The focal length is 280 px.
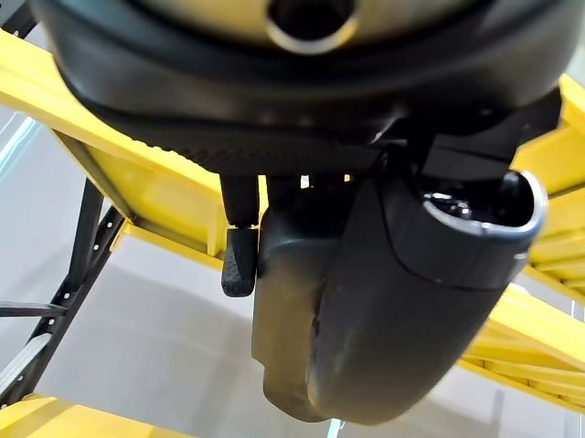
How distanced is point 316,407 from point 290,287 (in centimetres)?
4.3

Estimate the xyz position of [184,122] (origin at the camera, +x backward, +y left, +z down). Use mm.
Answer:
(-58, 25, -22)

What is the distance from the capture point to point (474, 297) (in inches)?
2.53

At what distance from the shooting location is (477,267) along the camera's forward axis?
0.06 m

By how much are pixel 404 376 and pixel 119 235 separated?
0.74m

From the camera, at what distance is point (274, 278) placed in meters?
0.10

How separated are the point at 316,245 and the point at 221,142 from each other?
43mm

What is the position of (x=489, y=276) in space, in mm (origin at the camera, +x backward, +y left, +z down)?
(-62, -41, 10)

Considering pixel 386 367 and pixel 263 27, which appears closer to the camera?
pixel 263 27

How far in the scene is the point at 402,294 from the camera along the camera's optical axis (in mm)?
68

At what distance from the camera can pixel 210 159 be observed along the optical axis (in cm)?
7.9

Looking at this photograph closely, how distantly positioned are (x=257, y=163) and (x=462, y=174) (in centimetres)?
5.4

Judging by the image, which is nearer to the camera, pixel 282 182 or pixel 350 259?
pixel 350 259

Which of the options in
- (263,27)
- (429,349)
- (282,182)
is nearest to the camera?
(263,27)

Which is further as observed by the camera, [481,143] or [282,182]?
[282,182]

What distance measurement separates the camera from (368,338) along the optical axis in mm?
78

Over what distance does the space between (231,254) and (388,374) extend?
0.07m

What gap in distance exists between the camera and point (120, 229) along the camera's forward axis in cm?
64.0

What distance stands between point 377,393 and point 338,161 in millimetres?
72

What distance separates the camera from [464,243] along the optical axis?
0.06 metres

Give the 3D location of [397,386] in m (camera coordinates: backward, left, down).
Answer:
(-0.083, -0.027, 0.047)

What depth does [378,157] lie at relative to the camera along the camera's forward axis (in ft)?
0.23

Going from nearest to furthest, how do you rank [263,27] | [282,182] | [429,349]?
[263,27], [429,349], [282,182]
